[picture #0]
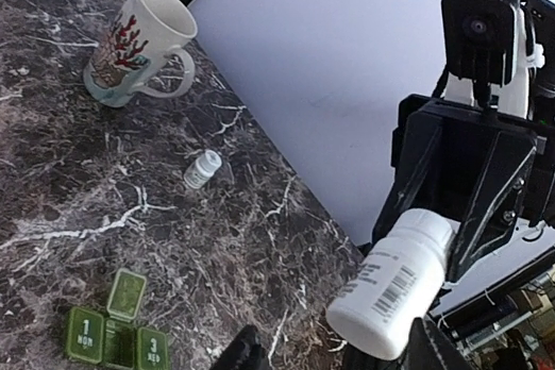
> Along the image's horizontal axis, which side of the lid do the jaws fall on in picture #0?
right
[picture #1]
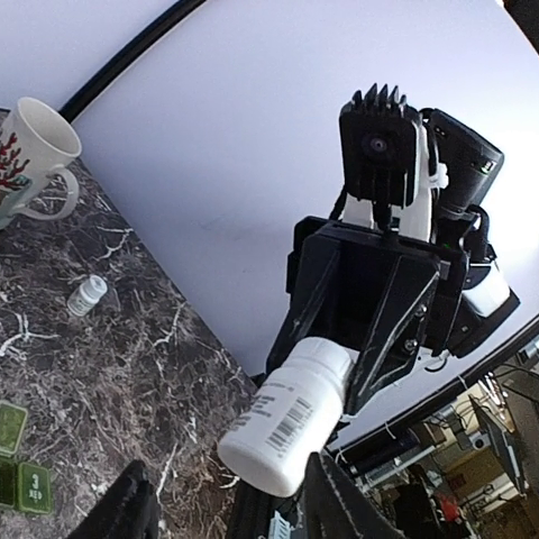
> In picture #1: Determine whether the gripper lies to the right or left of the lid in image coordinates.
right
